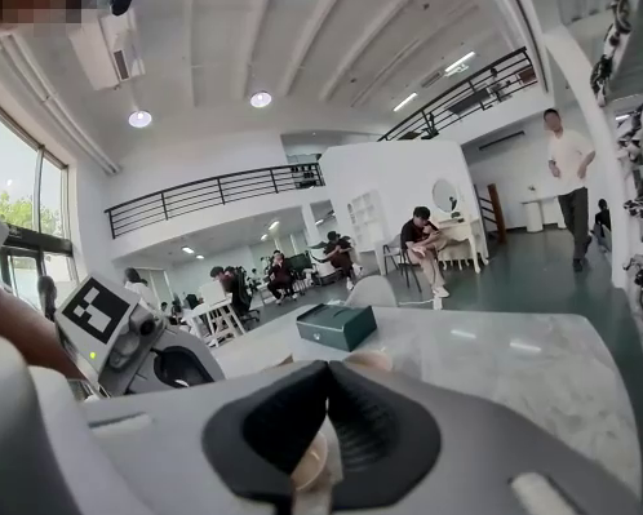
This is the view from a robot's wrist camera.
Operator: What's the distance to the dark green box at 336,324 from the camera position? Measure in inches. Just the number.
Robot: 22.4
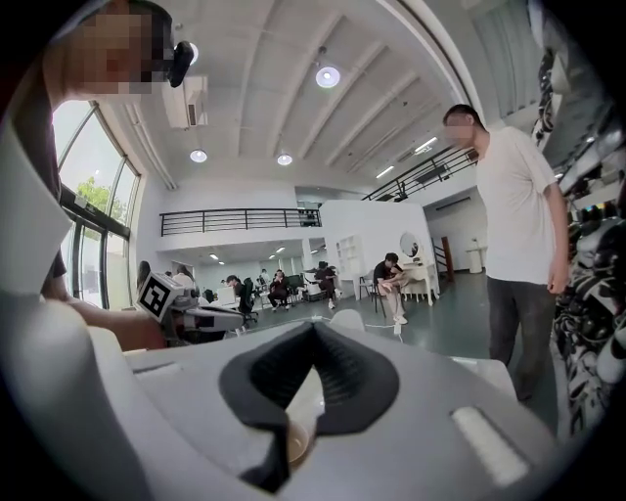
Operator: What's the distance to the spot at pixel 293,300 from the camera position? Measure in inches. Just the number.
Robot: 198.2
